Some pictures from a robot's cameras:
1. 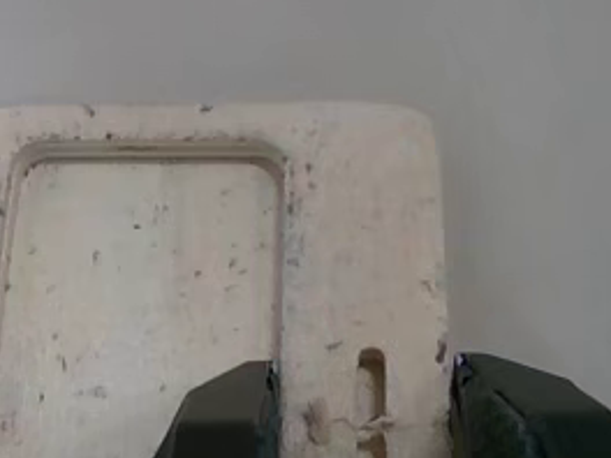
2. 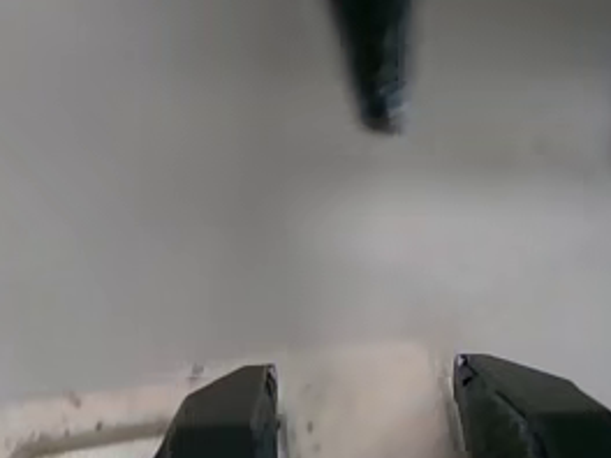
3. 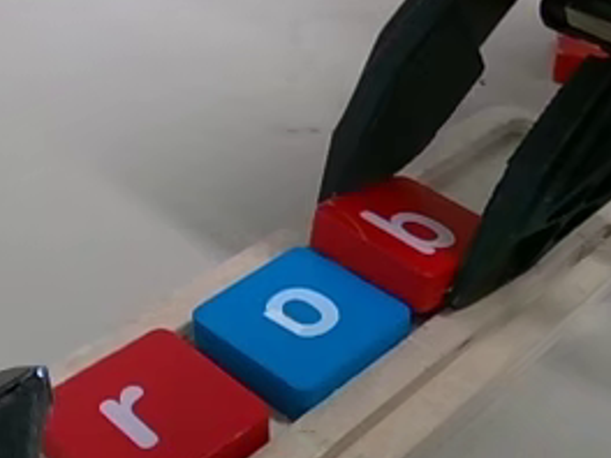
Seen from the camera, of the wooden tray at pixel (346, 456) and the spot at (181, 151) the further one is the spot at (181, 151).
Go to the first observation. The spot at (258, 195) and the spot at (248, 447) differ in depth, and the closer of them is the spot at (248, 447).
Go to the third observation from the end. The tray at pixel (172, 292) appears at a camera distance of 11.5 cm.
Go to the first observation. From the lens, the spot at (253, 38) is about 11.5 cm away.
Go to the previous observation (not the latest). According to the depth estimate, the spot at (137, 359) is 11.1 cm from the camera.
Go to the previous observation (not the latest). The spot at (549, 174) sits 11.8 cm from the camera.
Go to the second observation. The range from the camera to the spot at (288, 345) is 10.9 cm.
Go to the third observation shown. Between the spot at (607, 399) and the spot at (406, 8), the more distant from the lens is the spot at (406, 8).
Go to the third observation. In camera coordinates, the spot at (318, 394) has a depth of 16.0 cm.
